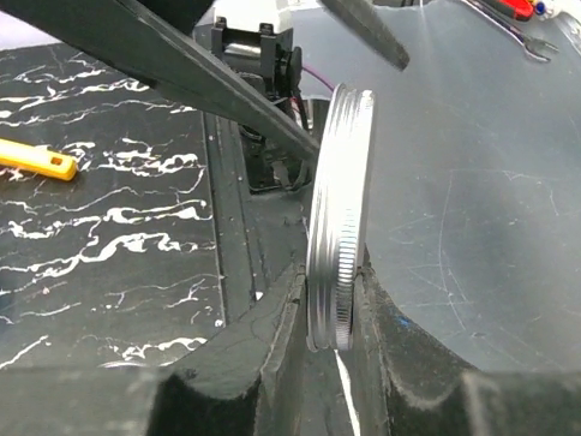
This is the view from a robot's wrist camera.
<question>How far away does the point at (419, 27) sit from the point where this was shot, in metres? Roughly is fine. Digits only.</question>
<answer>0.76</answer>
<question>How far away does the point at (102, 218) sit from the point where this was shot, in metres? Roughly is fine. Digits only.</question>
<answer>0.57</answer>
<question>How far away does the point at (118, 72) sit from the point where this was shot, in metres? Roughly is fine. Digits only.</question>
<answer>0.72</answer>
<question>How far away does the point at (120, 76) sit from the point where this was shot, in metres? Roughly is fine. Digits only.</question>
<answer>0.71</answer>
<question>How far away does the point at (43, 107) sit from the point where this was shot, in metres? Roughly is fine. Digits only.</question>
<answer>0.68</answer>
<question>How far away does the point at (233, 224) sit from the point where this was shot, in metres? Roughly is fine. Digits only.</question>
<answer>0.56</answer>
